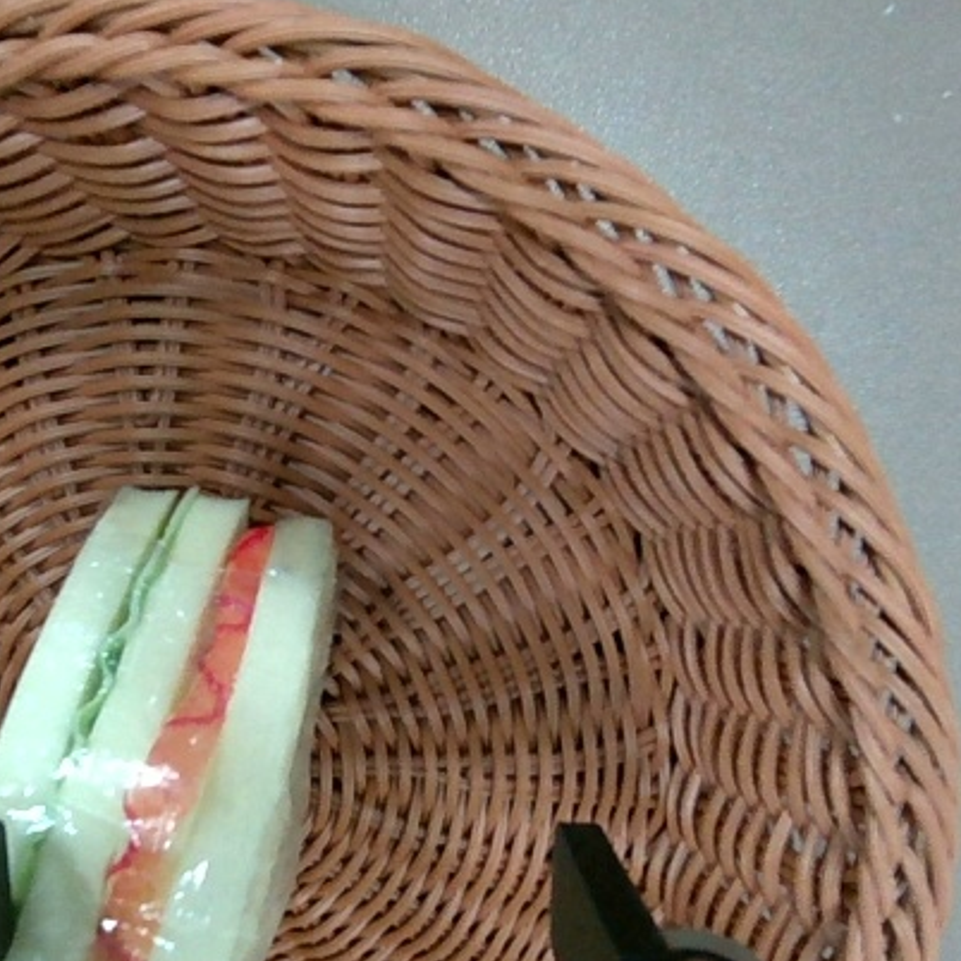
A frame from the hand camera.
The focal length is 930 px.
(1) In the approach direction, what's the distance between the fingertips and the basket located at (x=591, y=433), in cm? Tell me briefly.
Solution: Approximately 2.7cm.
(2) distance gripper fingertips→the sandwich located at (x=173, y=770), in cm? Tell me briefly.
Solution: About 2.6cm.
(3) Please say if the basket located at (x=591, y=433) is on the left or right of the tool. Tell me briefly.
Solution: Easy: right.
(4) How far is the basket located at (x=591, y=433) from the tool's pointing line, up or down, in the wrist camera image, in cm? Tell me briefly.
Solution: 6.9cm up relative to the gripper axis.
